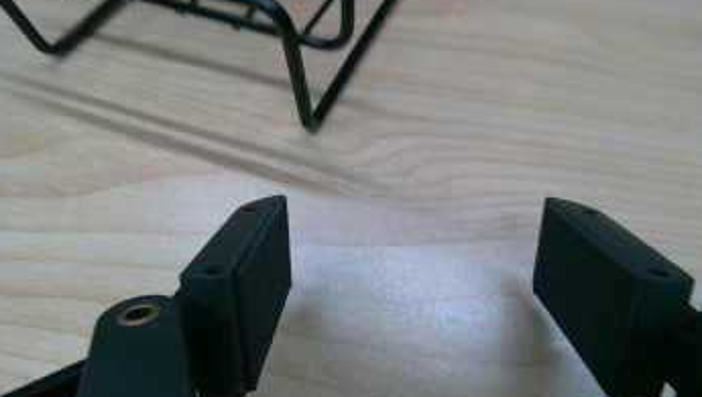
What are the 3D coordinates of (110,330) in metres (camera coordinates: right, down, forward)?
(-0.033, 0.019, 0.063)

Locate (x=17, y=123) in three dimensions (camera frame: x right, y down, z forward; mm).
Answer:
(-111, -25, 155)

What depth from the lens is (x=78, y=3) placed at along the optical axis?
19.1 centimetres

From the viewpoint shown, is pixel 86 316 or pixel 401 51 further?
pixel 401 51

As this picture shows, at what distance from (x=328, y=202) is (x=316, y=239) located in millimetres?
12

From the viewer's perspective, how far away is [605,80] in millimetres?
148

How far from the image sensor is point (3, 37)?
0.598ft

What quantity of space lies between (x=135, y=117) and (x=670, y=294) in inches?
6.13

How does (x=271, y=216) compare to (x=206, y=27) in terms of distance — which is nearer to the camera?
(x=271, y=216)

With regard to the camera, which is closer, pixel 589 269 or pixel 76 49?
pixel 589 269

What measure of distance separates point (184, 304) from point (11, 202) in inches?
3.96

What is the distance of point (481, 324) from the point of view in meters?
0.11

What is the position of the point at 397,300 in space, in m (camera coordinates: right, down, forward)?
(0.012, 0.026, 0.111)

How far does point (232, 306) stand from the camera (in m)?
0.07

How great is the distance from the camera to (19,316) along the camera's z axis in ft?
0.38

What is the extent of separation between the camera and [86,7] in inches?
7.46

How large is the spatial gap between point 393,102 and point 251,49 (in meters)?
0.06

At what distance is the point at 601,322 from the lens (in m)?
0.07

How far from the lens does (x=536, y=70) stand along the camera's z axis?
15.3 centimetres

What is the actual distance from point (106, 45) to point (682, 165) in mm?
204

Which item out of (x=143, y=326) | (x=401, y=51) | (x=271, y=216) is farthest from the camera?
(x=401, y=51)

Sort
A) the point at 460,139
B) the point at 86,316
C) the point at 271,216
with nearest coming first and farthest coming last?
the point at 271,216 → the point at 86,316 → the point at 460,139

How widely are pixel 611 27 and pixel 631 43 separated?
1.0 centimetres
